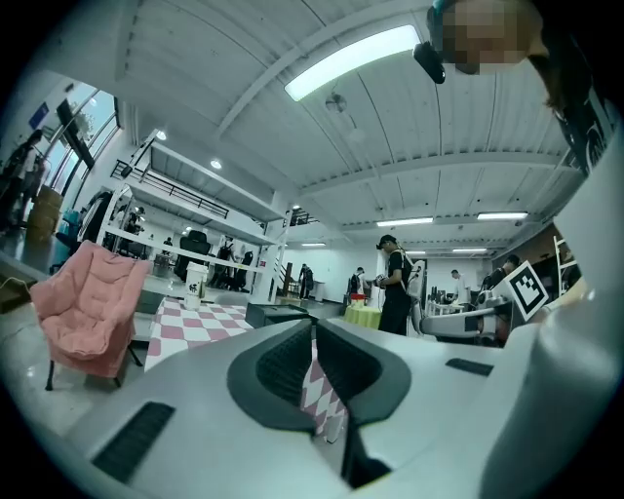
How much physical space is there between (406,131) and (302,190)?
2.145 m

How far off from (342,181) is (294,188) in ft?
3.425

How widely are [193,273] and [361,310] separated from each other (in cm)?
173.6

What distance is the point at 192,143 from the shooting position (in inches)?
119.41

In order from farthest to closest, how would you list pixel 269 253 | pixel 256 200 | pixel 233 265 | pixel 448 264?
pixel 448 264, pixel 269 253, pixel 256 200, pixel 233 265

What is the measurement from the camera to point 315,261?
5452 mm

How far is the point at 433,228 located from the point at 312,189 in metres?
3.661

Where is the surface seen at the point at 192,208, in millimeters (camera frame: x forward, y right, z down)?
(1160, -1142, -385)

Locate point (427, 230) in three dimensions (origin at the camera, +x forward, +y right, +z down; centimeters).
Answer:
(375.7, 347.5, -53.5)

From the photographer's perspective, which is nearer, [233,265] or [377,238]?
[233,265]

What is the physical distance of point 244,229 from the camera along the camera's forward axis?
163.3 cm

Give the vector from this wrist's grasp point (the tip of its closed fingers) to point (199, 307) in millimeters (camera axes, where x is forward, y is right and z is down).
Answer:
(398, -481, 197)

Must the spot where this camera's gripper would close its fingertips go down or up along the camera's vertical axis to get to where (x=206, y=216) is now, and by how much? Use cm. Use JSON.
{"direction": "up", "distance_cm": 37.1}

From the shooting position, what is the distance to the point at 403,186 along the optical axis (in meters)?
2.402

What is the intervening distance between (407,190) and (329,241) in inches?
129.02

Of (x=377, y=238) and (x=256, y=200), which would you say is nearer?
(x=256, y=200)

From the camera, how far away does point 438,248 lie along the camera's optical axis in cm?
430.5

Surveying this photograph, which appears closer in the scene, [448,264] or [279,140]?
[279,140]

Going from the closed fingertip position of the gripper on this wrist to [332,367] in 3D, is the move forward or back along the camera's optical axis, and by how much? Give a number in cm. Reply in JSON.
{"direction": "back", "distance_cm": 3.0}

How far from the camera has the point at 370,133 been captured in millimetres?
1576

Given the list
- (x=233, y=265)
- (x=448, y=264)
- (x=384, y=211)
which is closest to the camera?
(x=233, y=265)

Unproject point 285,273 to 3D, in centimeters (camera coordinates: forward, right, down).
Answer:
(540.4, -99.8, 94.2)

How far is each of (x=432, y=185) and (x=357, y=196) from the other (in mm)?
1502

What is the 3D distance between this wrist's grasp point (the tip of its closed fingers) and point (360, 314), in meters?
1.823

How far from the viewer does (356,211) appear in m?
3.611

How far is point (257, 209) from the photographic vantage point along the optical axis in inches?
78.86

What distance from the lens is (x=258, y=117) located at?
1.525m
